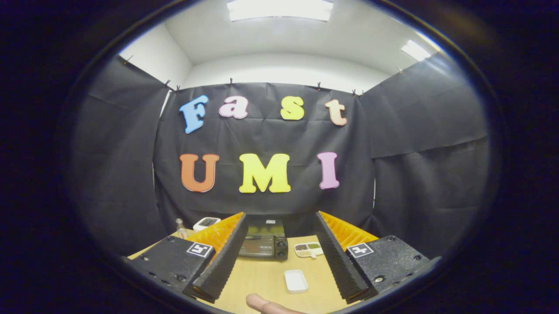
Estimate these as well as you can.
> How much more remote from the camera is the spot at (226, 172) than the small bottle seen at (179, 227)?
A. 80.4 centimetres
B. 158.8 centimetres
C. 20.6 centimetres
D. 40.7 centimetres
D
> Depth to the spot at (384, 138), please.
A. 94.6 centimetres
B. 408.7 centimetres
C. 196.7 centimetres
A
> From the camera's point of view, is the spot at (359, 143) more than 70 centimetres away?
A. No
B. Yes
B
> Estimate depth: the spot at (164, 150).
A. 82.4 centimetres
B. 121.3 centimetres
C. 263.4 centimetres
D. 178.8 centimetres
A
